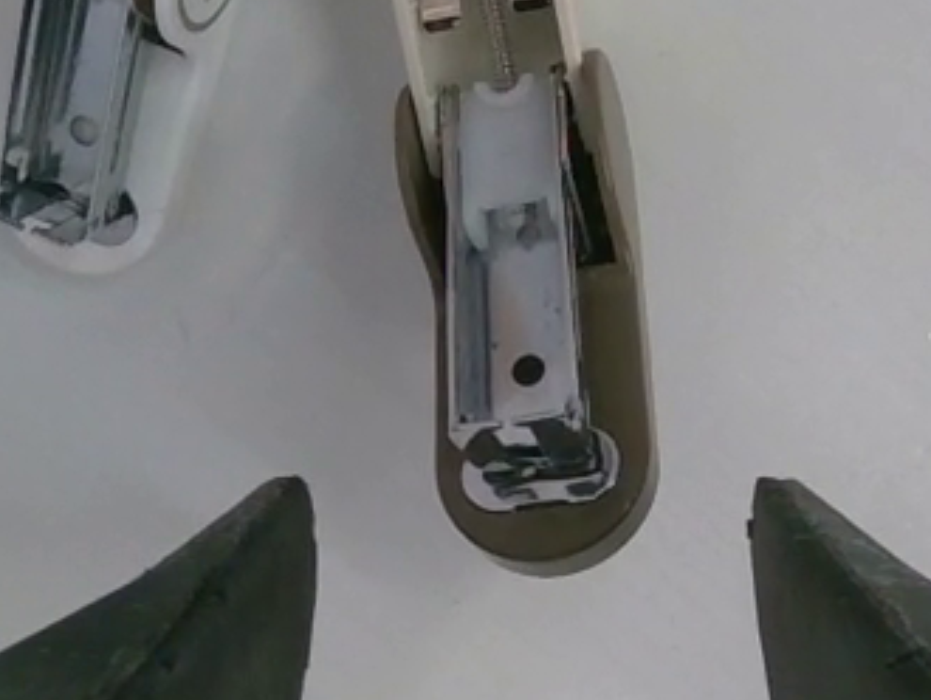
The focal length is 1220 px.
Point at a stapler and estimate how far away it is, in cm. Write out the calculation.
Position in the image: (509, 103)
Edges: (396, 133), (619, 101)
Apparent size = sqrt((619 - 396)^2 + (133 - 101)^2) = 225 px
True size: about 3.0 cm
Depth = focal length * true size / apparent size = 1220 * 3.0 / 225 = 16.3 cm
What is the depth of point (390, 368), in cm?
19.0
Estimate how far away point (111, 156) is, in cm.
17.1
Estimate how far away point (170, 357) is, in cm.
19.5
